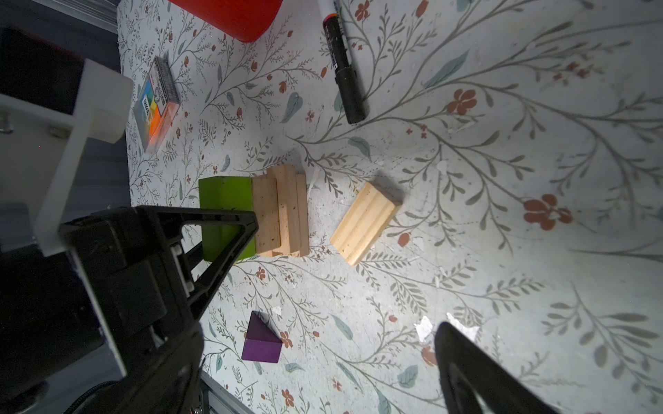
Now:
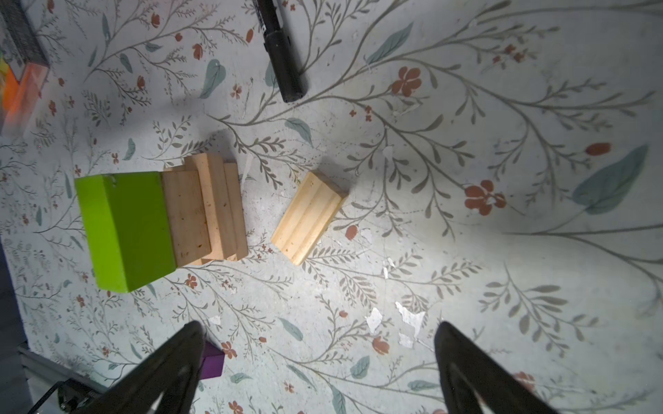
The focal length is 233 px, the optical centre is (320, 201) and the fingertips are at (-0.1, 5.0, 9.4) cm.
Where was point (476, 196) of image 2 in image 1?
[537, 210]
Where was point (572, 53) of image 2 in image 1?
[647, 66]
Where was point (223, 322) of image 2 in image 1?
[283, 312]
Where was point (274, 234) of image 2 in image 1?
[333, 236]
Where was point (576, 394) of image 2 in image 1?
out of view
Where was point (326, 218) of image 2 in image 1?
[380, 224]
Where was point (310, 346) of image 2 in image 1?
[359, 346]
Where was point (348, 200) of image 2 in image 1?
[402, 209]
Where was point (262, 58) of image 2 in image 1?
[332, 89]
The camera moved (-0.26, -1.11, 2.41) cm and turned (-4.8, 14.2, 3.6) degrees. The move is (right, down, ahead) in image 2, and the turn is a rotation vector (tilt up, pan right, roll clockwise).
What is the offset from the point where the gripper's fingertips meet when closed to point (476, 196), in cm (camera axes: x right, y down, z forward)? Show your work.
In image 1: (537, 210)
Lens distortion: small
Corrected for the turn = (537, 210) rotated by (4.8, -14.2, -3.6) degrees = (448, 181)
Disparity in x = 448 - 476 = -28 px
Pixels from centre = 448 - 320 = 128 px
Depth = (focal length · move right - pixels from centre · move ahead) / disparity = (233 · (-0.26) - 128 · 2.41) / (-28) = (-60.58 - 308.48) / (-28) = -369.06 / (-28) = 13.2 cm
Right of the camera = (x - centre x) · depth / focal length = (476 - 320) · 13.2 / 233 = 8.8 cm
Down from the camera = (y - centre y) · depth / focal length = (196 - 201) · 13.2 / 233 = -0.3 cm
Offset = (right, down, depth) - fingertips = (8.8, -0.3, 13.2) - (-0.1, 5.0, 9.4) = (8.9, -5.3, 3.8) cm
Between the fingers? no
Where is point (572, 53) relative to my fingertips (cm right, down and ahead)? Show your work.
In image 1: (647, 66)
Lens distortion: small
Corrected for the turn = (647, 66) rotated by (4.8, -14.2, -3.6) degrees = (521, 61)
Disparity in x = 521 - 572 = -51 px
Pixels from centre = 521 - 320 = 201 px
Depth = (focal length · move right - pixels from centre · move ahead) / disparity = (233 · (-0.26) - 201 · 2.41) / (-51) = (-60.58 - 484.41) / (-51) = -544.99 / (-51) = 10.7 cm
Right of the camera ≈ 11.7 cm
Down from the camera ≈ -6.4 cm
Offset = (right, down, depth) - fingertips = (11.7, -6.4, 10.7) - (-0.1, 5.0, 9.4) = (11.8, -11.4, 1.3) cm
Between the fingers? no
